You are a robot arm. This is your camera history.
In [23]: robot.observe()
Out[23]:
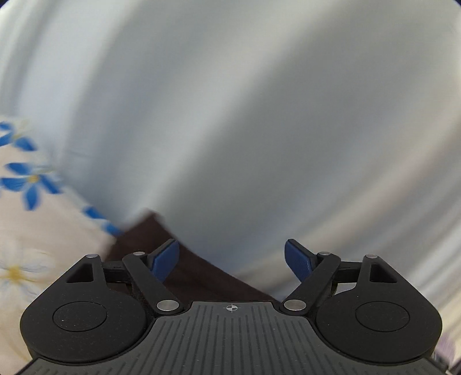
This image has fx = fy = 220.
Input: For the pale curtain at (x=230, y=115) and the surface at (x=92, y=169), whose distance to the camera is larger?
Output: the surface at (x=92, y=169)
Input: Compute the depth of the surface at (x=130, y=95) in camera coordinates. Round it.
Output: 9 inches
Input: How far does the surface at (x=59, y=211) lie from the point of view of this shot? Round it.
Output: 8 inches
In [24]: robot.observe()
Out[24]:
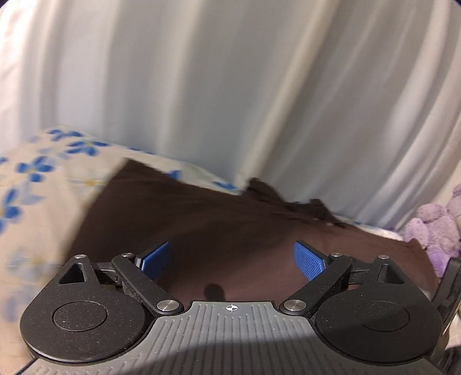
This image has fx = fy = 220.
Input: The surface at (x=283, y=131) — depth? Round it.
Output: 18 inches
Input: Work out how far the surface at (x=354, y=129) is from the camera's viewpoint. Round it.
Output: 17 inches
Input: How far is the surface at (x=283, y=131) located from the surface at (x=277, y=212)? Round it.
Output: 8 inches
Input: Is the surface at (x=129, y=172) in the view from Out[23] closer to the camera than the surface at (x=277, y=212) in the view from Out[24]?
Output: yes
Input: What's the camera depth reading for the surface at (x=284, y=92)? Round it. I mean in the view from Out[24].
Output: 15 inches
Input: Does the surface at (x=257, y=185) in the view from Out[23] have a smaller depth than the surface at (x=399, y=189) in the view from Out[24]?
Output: yes
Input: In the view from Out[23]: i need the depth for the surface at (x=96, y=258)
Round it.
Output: 3 inches
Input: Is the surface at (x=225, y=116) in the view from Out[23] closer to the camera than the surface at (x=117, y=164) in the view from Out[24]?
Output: yes
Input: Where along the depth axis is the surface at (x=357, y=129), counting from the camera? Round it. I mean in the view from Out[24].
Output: 17 inches
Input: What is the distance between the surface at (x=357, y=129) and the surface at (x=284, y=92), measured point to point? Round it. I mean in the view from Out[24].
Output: 9 inches
